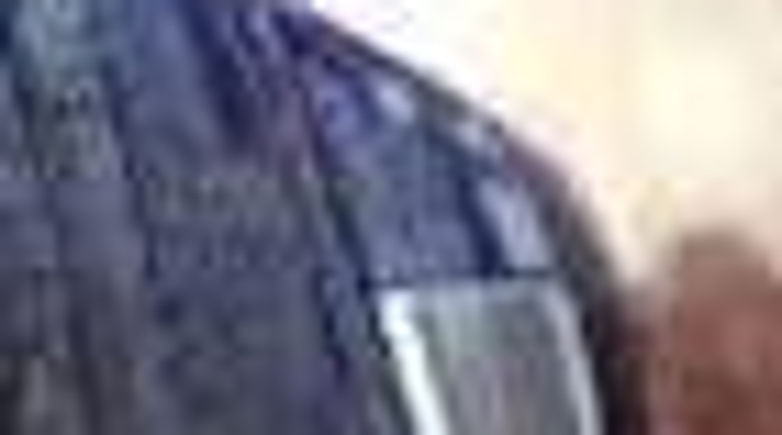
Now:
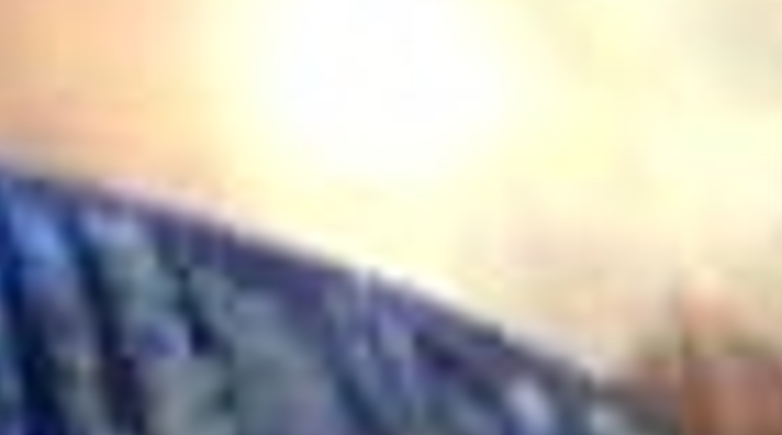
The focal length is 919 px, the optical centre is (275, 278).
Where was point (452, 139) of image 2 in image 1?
out of view
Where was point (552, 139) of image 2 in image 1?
out of view
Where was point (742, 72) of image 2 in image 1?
out of view
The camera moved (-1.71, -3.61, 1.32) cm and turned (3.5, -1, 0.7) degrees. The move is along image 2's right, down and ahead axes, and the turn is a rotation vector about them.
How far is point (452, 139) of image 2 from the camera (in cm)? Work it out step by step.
Match in image 1: out of view, so can't triangulate
Estimated depth ≈ 20.1 cm
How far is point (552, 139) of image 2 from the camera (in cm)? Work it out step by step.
Match in image 1: out of view, so can't triangulate
Estimated depth ≈ 18.1 cm
